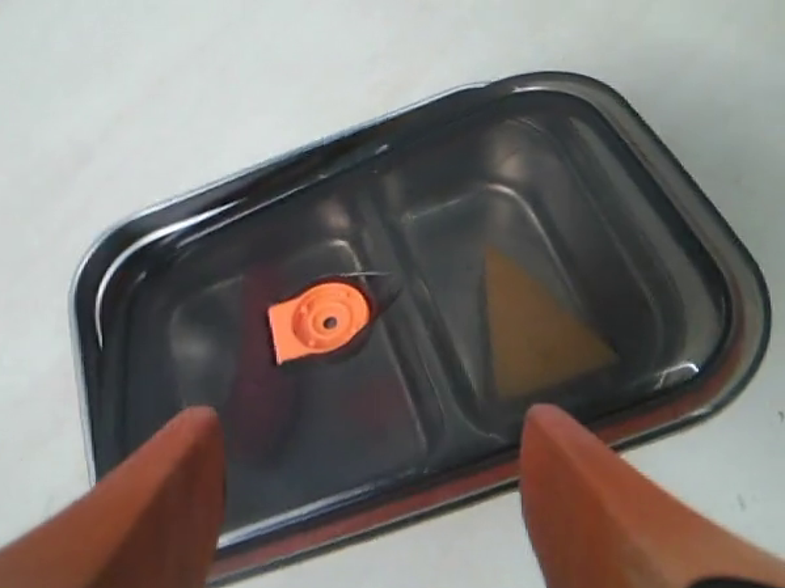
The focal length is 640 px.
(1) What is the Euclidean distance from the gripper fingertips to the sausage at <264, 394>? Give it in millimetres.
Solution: Around 183mm
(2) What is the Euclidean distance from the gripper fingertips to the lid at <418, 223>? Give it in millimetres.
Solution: Around 209mm
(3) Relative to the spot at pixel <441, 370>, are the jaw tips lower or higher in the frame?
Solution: Lower
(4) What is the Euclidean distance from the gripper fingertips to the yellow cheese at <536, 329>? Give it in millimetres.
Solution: Around 183mm
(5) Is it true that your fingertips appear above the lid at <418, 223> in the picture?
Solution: No
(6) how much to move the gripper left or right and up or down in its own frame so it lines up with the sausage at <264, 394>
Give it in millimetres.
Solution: 47mm to the left; 79mm down
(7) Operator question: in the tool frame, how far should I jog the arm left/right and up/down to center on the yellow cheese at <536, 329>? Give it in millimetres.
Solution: 75mm to the right; 47mm down
